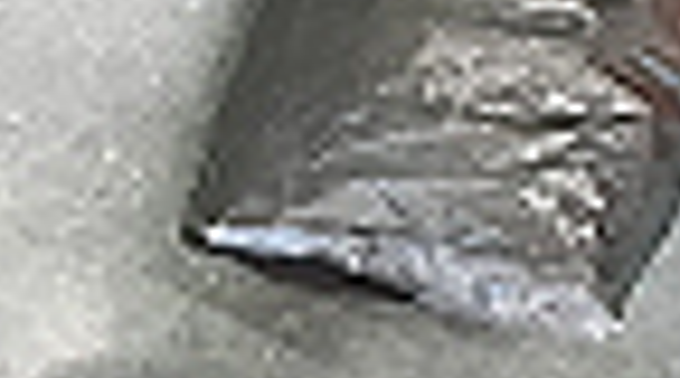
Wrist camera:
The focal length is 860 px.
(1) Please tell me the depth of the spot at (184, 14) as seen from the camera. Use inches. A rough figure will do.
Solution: Depth: 23 in.
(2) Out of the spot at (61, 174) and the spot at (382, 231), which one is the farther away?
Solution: the spot at (61, 174)
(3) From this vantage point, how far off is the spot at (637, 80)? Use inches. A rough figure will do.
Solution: I'd say 16 in.
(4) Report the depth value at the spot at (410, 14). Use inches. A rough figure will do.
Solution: That's 16 in.
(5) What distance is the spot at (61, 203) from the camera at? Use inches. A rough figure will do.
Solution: I'd say 22 in.
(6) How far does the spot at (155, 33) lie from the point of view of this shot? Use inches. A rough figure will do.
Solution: Estimated at 23 in.
